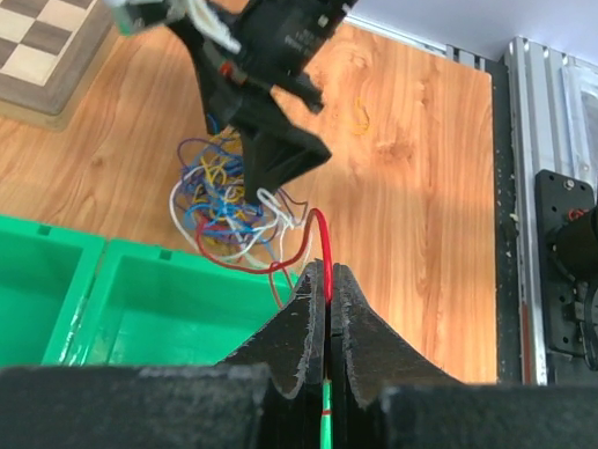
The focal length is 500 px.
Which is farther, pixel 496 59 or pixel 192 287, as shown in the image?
pixel 496 59

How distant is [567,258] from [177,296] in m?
0.36

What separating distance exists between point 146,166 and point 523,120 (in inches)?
16.63

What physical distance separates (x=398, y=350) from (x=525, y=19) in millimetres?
656

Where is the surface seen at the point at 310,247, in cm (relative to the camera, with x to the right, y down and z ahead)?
(1.1, 1.9, 42.9)

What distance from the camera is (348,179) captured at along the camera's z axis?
0.47m

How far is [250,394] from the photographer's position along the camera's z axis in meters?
0.03

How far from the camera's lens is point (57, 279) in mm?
346

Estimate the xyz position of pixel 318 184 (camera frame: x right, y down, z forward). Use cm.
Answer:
(1.9, -3.7, 46.2)

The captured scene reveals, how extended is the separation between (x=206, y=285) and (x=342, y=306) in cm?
24.2

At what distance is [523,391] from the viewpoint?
33mm

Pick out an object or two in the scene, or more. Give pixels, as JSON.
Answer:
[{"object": "red cable", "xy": [324, 237]}]

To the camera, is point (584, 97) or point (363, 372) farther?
point (584, 97)

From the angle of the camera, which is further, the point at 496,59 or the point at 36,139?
the point at 496,59

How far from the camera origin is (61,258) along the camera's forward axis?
32.2 centimetres

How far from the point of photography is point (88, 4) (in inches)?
17.95

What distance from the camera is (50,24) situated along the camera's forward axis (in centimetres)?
43.6

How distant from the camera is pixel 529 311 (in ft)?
1.51
